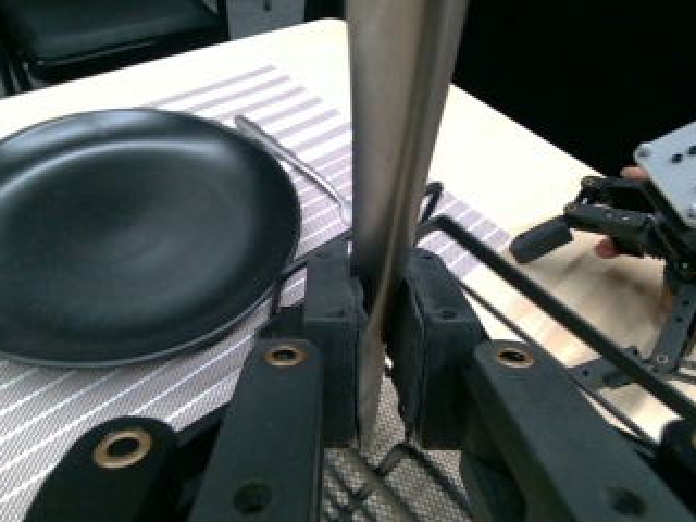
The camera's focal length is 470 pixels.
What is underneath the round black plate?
A striped placemat is under the black plate.

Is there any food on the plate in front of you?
No, it's empty

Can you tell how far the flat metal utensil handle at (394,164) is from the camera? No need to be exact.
Maybe 73mm.

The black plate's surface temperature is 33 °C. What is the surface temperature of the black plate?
The black plate's surface temperature is 33 °C.

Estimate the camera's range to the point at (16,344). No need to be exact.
216mm.

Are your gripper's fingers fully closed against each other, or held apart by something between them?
Held apart, gripping something

